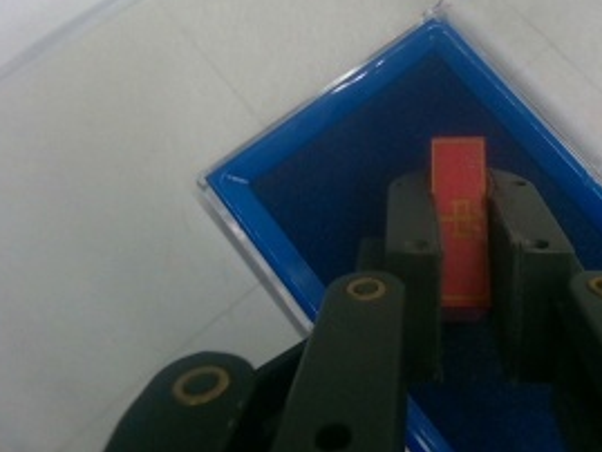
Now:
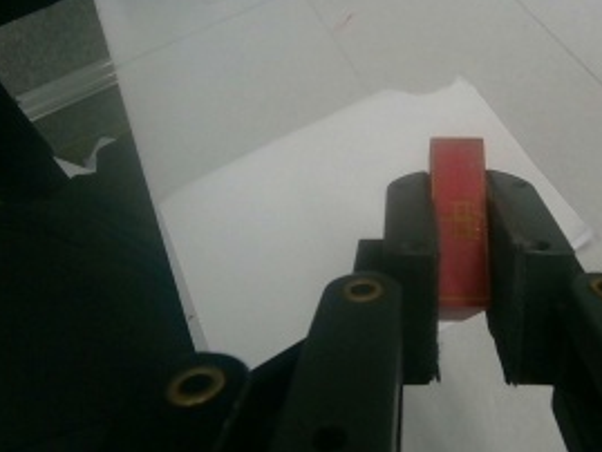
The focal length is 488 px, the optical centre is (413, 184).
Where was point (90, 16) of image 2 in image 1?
out of view
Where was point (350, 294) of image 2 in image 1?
on the gripper
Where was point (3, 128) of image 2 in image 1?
out of view
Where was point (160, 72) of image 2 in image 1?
out of view
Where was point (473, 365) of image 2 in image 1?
[116, 61]
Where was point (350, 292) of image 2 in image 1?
on the gripper
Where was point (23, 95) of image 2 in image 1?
out of view
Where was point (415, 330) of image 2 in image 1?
on the gripper
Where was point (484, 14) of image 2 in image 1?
out of view
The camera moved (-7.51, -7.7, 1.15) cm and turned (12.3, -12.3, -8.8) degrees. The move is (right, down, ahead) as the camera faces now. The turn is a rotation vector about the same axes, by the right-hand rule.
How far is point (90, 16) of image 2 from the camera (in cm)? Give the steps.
In image 1: out of view, so can't triangulate
Estimated depth ≈ 116.4 cm
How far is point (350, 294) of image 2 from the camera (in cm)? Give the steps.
In image 1: it moves with the camera, so can't triangulate
Estimated depth ≈ 7.1 cm
